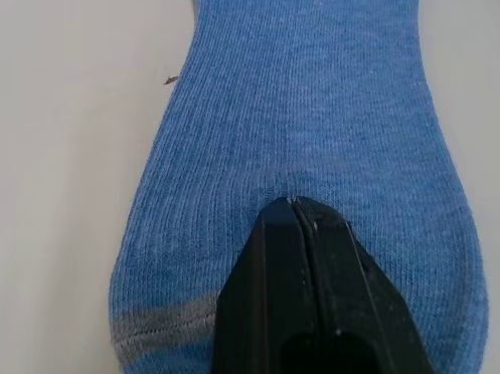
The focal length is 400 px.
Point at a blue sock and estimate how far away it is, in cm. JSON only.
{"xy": [301, 99], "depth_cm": 11.8}
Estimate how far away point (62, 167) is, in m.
0.134
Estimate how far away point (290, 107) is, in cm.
11.6
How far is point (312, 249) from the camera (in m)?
0.068
